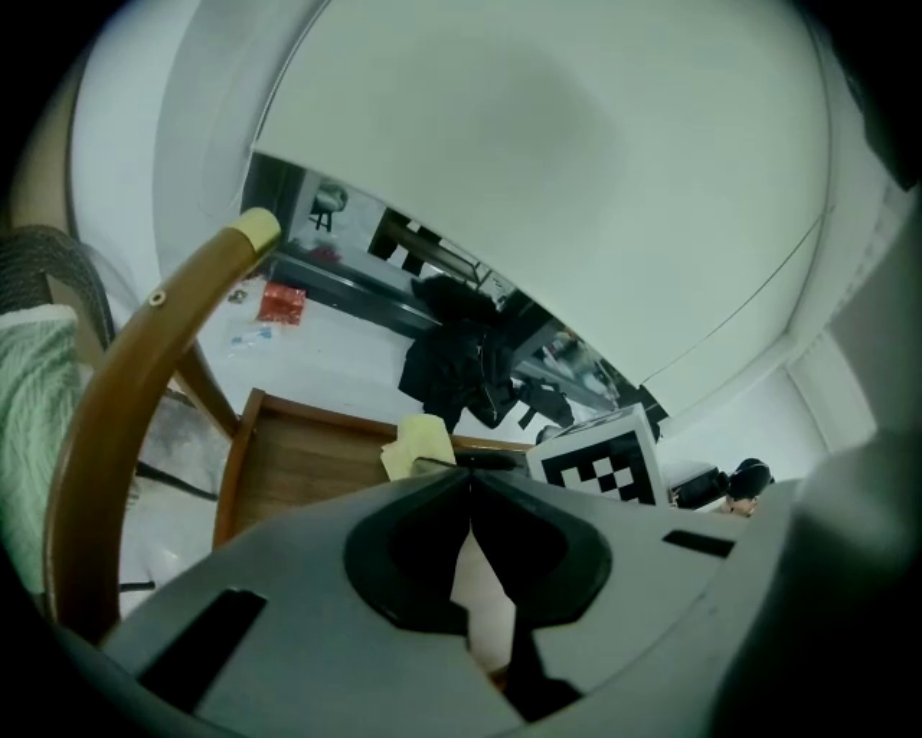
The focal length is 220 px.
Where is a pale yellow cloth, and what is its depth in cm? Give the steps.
Pixel: (421, 434)
Opposite edges: (382, 453), (448, 436)
Size in pixels = √((448 - 382)² + (453 - 436)²) = 68 px
Real size ≈ 6.5 cm
Depth = focal length × real size / size in pixels = 220 × 6.5 / 68 = 21.0 cm
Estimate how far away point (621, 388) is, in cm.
185.9
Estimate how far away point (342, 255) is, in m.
0.750
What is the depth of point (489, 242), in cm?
43.1
